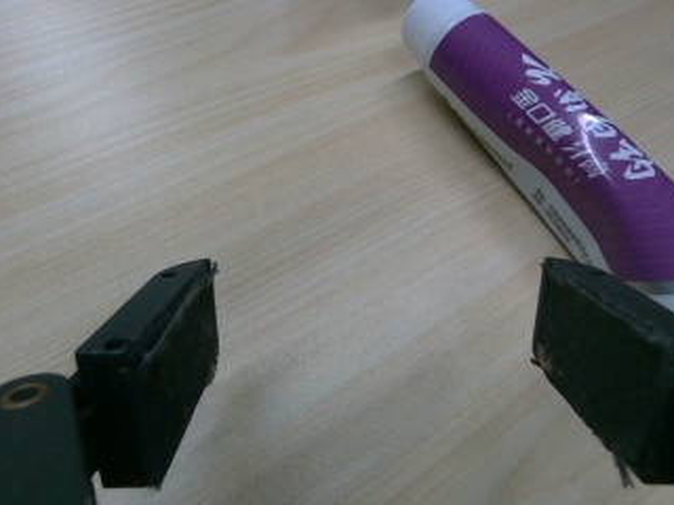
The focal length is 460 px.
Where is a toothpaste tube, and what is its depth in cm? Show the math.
Pixel: (624, 219)
Endpoints: (555, 232), (637, 147)
Apparent size = √((637 - 555)² + (232 - 147)²) = 118 px
Actual size ≈ 3.3 cm
Distance = focal length × actual size / apparent size = 460 × 3.3 / 118 = 12.9 cm
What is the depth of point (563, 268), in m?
0.087
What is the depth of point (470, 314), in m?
0.130
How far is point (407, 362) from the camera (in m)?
0.121
